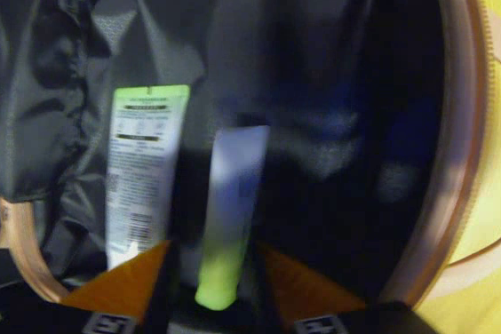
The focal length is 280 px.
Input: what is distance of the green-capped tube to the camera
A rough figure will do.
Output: 120 mm
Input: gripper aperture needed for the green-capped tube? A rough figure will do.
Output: 21 mm
